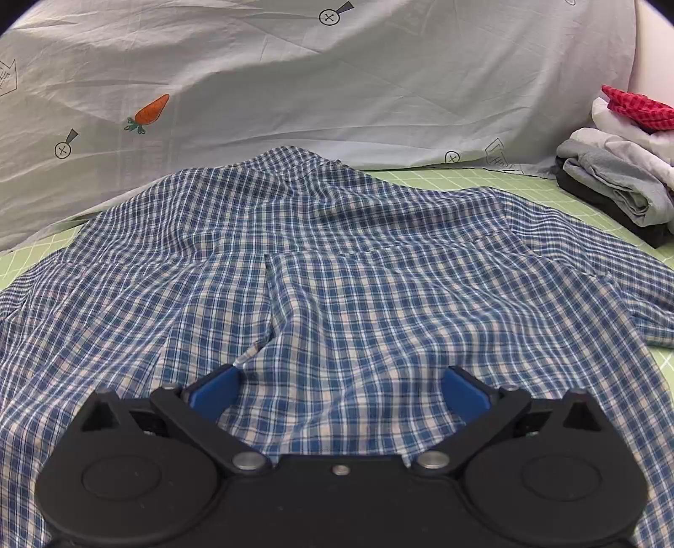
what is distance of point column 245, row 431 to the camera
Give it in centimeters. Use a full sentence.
Point column 245, row 431 has a depth from the camera of 12.3 centimetres.
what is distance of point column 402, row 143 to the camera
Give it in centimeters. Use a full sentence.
Point column 402, row 143 has a depth from the camera of 43.6 centimetres.
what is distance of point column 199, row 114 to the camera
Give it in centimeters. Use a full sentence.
Point column 199, row 114 has a depth from the camera of 32.6 centimetres.
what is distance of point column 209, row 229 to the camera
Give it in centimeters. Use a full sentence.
Point column 209, row 229 has a depth from the camera of 24.4 centimetres.
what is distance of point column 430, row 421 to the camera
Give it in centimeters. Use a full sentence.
Point column 430, row 421 has a depth from the camera of 13.1 centimetres.
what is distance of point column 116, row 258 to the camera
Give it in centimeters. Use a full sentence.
Point column 116, row 258 has a depth from the camera of 21.3 centimetres.
